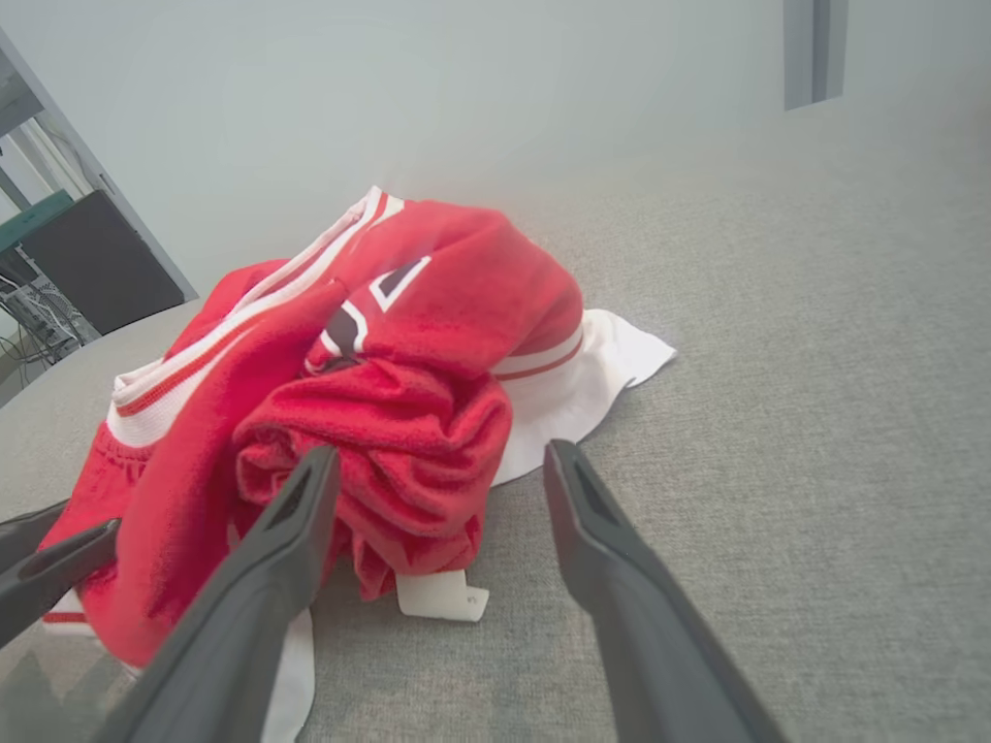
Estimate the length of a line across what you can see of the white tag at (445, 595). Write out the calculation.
Real size ≈ 3.0 cm
Endpoints: (397, 595), (488, 595)
Size in pixels = 488 - 397 = 91 px
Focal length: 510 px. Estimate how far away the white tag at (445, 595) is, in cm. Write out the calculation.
Distance = focal length * real size / size in pixels = 510 * 3.0 / 91 = 16.8 cm
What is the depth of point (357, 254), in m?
0.14
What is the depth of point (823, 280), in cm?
20.1
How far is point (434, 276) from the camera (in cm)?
12.6
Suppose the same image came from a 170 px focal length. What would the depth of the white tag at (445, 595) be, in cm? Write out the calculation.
Distance = focal length * real size / size in pixels = 170 * 3.0 / 91 = 5.6 cm
